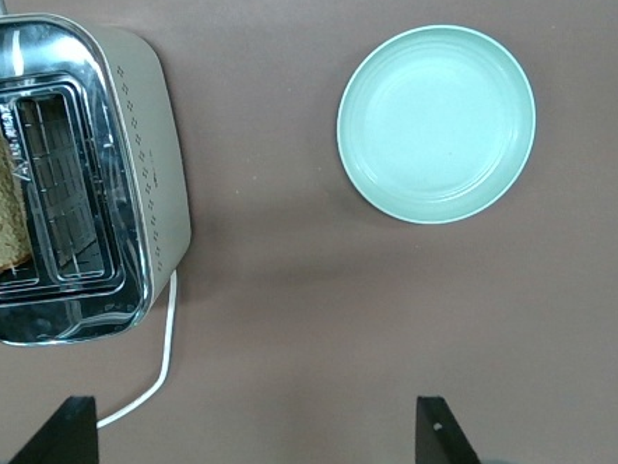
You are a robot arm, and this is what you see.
Prompt: Ignore everything else; how wide is the blue plate at (438, 112) (millimetres)?
Response: Best guess: 198 millimetres.

